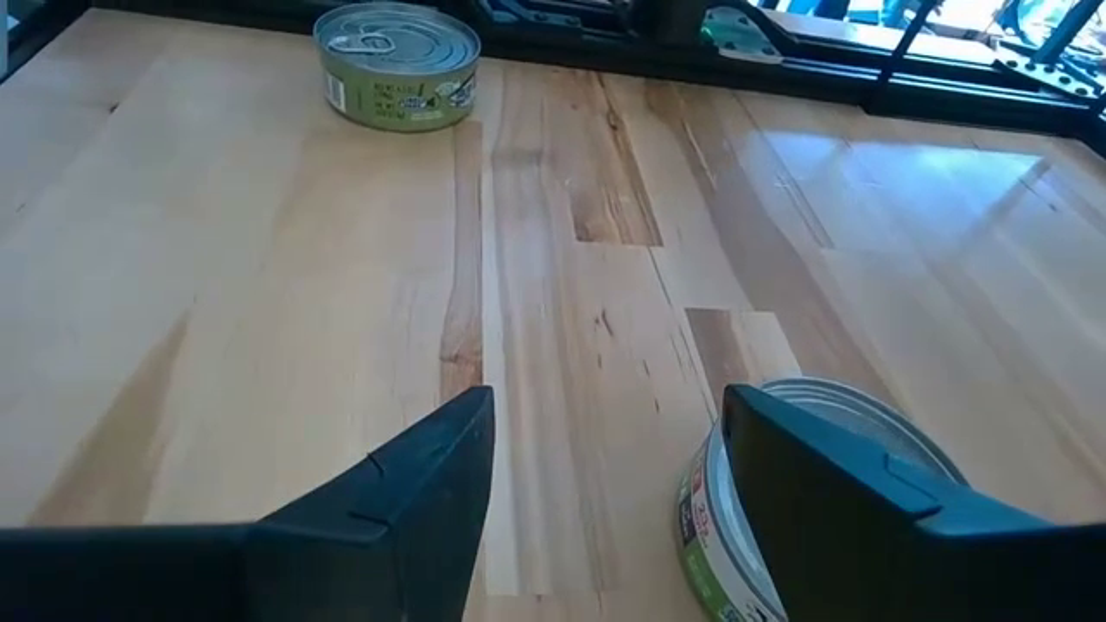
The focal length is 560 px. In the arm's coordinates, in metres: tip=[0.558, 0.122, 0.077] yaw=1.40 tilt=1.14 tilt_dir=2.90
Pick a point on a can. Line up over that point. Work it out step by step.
Can: at (728, 576)
Where the gripper would land: (558, 561)
Offset right in the image ~ 0.042 m
Offset up in the image ~ -0.010 m
Image right, in the arm's axes = (cos(yaw), sin(yaw)) = (cos(1.40), sin(1.40)) = (0.170, 0.985)
Image up, in the arm's axes = (-sin(yaw), cos(yaw)) = (-0.985, 0.170)
Move = offset right * image right + offset up * image up = 0.042 * (0.170, 0.985) + (-0.010) * (-0.985, 0.170) = (0.017, 0.040) m
Target = tip + move = (0.558, 0.122) + (0.017, 0.040) = (0.575, 0.162) m
Length of the move = sqrt(0.017**2 + 0.040**2) = 0.043 m
Lined up already (within 0.02 m)? 0.043 >= 0.02, so no
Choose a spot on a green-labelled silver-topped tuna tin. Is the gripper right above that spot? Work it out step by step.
Green-labelled silver-topped tuna tin: at (398, 49)
Where the gripper would land: (558, 561)
Offset right in the image ~ -0.097 m
Offset up in the image ~ 0.249 m
Image right, in the arm's axes = (cos(yaw), sin(yaw)) = (cos(1.40), sin(1.40)) = (0.170, 0.985)
Image up, in the arm's axes = (-sin(yaw), cos(yaw)) = (-0.985, 0.170)
Move = offset right * image right + offset up * image up = -0.097 * (0.170, 0.985) + 0.249 * (-0.985, 0.170) = (-0.262, -0.053) m
Target = tip + move = (0.558, 0.122) + (-0.262, -0.053) = (0.296, 0.069) m
Length of the move = sqrt((-0.262)**2 + (-0.053)**2) = 0.267 m
Lined up (within 0.02 m)? 0.267 >= 0.02, so no
